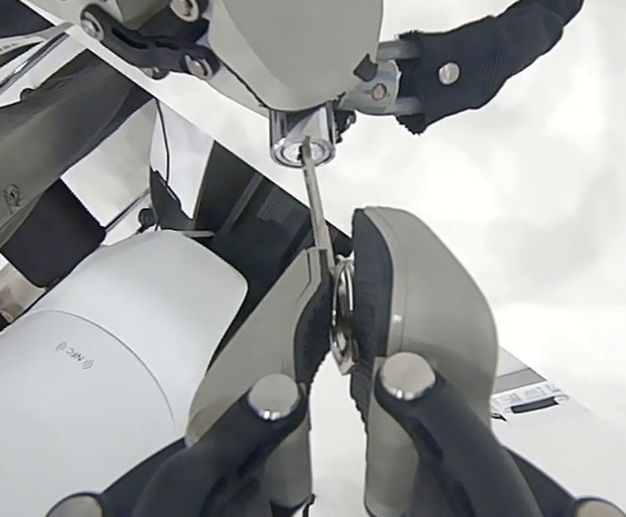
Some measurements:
- how far away is the spot at pixel [282, 469] from the camera in this shot
Reply in plain English.
- Its depth is about 3.4 inches.
- The spot at pixel [282, 469] from the spot at pixel [269, 15], distance? Reply in plain English.
- ~4.0 inches
- Which sits closer to the camera, the spot at pixel [421, 396] or the spot at pixel [269, 15], in this frame? Reply in plain English.
- The spot at pixel [421, 396] is closest.
- For this photo, is the spot at pixel [199, 74] or the spot at pixel [476, 263] closer to the camera? Reply in plain English.
- The spot at pixel [199, 74] is nearer the lens.
- Find the depth of the spot at pixel [491, 499]. Reply in plain English.
- 2.7 inches.
- distance camera the spot at pixel [373, 228]
Reply in plain English.
- The camera is 4.7 inches from the spot at pixel [373, 228].
